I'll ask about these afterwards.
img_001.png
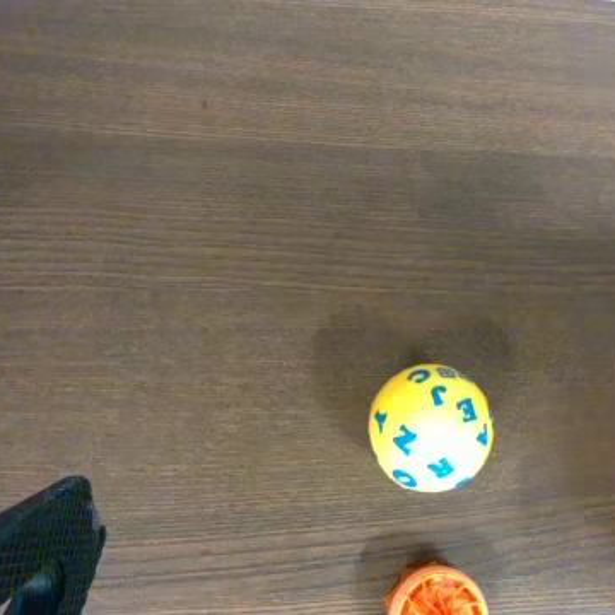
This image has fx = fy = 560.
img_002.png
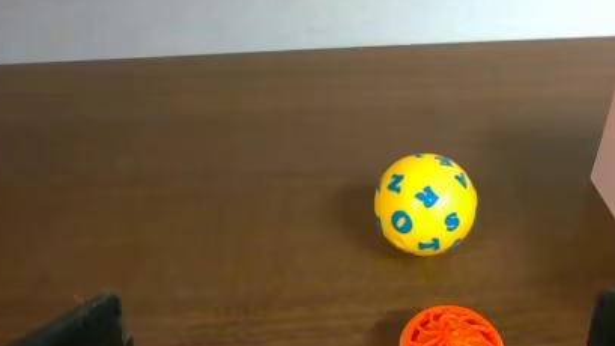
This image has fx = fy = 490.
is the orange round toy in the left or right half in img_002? Right.
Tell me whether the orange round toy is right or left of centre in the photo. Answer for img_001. Right.
